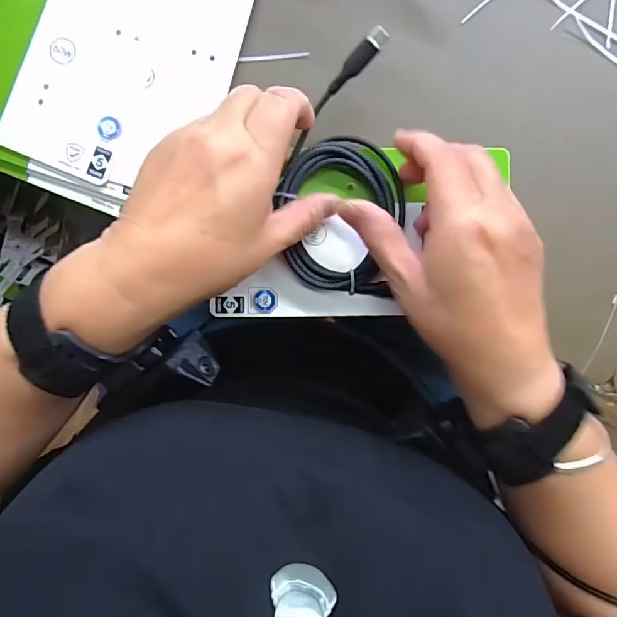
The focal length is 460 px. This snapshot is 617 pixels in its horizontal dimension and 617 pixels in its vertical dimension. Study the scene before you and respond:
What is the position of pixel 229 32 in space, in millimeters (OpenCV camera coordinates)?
(-46, -159, 264)

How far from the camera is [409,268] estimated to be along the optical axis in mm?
227

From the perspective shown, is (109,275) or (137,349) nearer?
(109,275)

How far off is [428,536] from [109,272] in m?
0.177

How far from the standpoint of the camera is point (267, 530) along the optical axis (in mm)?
179

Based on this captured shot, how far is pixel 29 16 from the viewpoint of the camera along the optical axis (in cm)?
25.7

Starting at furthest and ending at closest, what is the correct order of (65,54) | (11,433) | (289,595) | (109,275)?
(65,54)
(11,433)
(109,275)
(289,595)

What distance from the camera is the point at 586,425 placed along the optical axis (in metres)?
0.231

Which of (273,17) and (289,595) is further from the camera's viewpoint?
(273,17)

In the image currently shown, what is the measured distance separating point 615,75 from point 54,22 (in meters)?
0.331

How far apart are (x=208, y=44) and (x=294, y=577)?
275mm

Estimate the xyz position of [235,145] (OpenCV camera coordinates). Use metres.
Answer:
(-0.033, -0.073, 0.205)

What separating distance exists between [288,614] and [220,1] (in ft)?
1.001

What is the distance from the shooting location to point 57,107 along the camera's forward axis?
261 mm

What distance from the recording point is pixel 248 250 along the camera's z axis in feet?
0.709

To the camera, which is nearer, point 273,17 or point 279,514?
point 279,514

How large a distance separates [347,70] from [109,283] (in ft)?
0.556

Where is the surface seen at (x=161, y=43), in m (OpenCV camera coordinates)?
(-0.084, -0.153, 0.262)

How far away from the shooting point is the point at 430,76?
29.3 centimetres

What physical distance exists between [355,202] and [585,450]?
17.1cm

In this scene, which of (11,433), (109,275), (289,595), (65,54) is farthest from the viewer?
(65,54)

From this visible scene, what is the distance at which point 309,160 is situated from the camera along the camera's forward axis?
0.259 metres

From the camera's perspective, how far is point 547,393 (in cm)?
22.1
